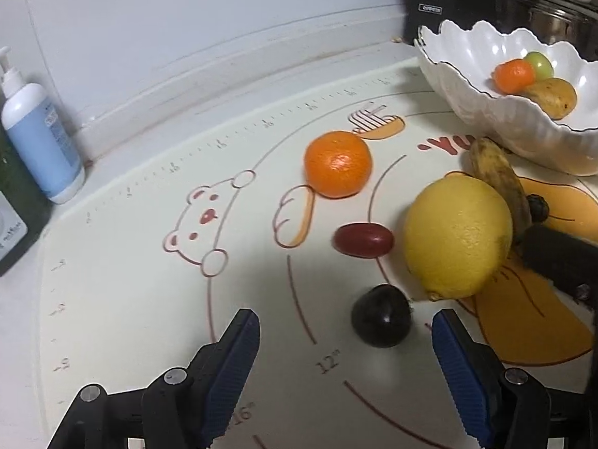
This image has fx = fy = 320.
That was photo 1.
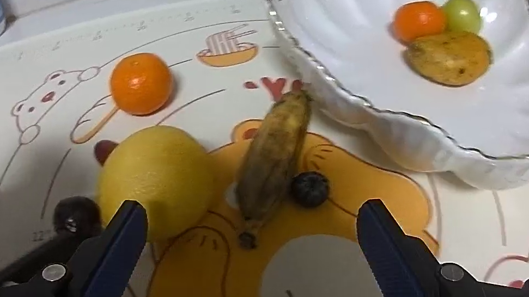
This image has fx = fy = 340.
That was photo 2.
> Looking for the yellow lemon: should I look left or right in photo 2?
left
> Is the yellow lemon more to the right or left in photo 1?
right
